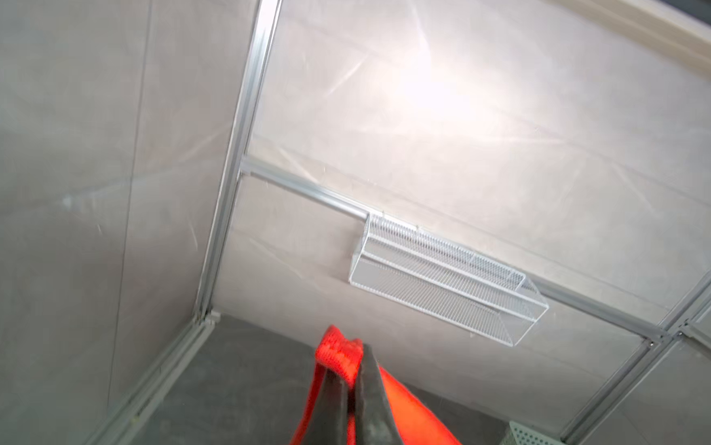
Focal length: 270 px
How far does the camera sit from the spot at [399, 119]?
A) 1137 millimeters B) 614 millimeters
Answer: B) 614 millimeters
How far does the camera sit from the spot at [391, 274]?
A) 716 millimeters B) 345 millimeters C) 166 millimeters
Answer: A) 716 millimeters
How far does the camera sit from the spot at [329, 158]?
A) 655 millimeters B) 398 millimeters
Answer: A) 655 millimeters
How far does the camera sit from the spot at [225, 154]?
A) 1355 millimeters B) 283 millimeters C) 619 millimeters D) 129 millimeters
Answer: C) 619 millimeters
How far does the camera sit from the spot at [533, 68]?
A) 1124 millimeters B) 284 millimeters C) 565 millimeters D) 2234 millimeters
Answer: C) 565 millimeters
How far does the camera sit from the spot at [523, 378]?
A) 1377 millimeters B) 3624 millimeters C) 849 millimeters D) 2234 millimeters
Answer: C) 849 millimeters
